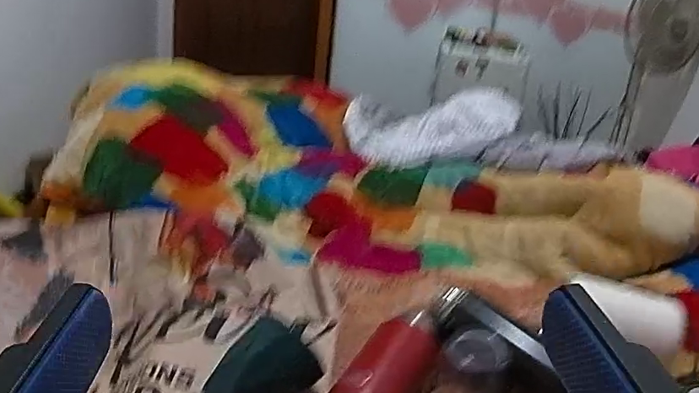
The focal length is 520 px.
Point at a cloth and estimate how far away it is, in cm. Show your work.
Location: (468, 121)
Edge pixels: (345, 133), (518, 121)
Size in the image = sqrt((518 - 345)**2 + (133 - 121)**2) = 173 px
True size ~ 40.9 cm
Depth = focal length * true size / size in the image = 520 * 40.9 / 173 = 122.9 cm
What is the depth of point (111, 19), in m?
2.284
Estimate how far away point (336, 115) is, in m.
1.241
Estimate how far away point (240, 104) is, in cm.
112.1
